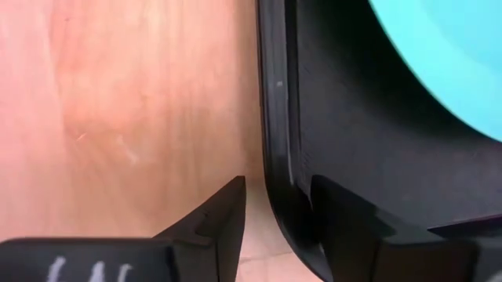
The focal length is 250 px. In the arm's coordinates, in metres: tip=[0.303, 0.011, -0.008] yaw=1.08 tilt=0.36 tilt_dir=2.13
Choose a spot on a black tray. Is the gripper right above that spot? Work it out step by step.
Black tray: at (276, 117)
Going straight down, the gripper lands at: (276, 184)
Offset right in the picture ≈ -0.006 m
Offset up in the picture ≈ 0.028 m
Picture right, in the arm's axes = (cos(yaw), sin(yaw)) = (cos(1.08), sin(1.08)) = (0.471, 0.882)
Picture up, in the arm's axes = (-sin(yaw), cos(yaw)) = (-0.882, 0.471)
Move = offset right × picture right + offset up × picture up = -0.006 × (0.471, 0.882) + 0.028 × (-0.882, 0.471) = (-0.028, 0.008) m
Target = tip + move = (0.303, 0.011) + (-0.028, 0.008) = (0.275, 0.019) m
Length of the move = √((-0.028)² + 0.008²) = 0.029 m
Lined up (within 0.02 m)? 0.029 ≥ 0.02, so no
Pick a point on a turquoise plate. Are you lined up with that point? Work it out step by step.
Turquoise plate: at (447, 47)
Going straight down, the gripper lands at: (276, 184)
Offset right in the picture ≈ 0.068 m
Offset up in the picture ≈ 0.058 m
Picture right, in the arm's axes = (cos(yaw), sin(yaw)) = (cos(1.08), sin(1.08)) = (0.471, 0.882)
Picture up, in the arm's axes = (-sin(yaw), cos(yaw)) = (-0.882, 0.471)
Move = offset right × picture right + offset up × picture up = 0.068 × (0.471, 0.882) + 0.058 × (-0.882, 0.471) = (-0.019, 0.087) m
Target = tip + move = (0.303, 0.011) + (-0.019, 0.087) = (0.284, 0.098) m
Length of the move = √((-0.019)² + 0.087²) = 0.089 m
Lined up (within 0.02 m)? 0.089 ≥ 0.02, so no
